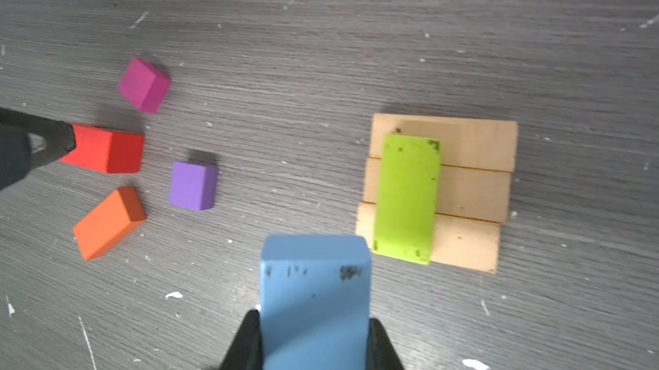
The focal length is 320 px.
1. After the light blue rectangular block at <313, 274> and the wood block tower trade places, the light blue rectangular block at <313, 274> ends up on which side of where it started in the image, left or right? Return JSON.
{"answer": "right"}
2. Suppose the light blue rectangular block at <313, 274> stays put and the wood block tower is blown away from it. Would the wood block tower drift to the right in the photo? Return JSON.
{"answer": "yes"}
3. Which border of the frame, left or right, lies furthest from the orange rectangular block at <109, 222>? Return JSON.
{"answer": "right"}
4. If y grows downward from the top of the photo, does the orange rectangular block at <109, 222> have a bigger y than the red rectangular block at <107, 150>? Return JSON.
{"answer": "yes"}
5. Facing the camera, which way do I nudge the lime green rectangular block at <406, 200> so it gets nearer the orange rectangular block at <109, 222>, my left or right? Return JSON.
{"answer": "right"}
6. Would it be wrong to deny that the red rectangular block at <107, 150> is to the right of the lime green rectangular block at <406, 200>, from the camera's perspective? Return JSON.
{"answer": "no"}
